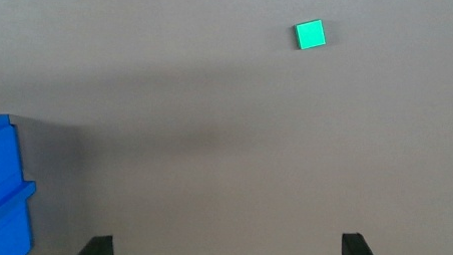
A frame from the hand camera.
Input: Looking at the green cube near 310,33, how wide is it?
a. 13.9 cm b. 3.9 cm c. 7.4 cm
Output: b
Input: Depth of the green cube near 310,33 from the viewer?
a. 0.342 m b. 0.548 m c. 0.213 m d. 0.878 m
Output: b
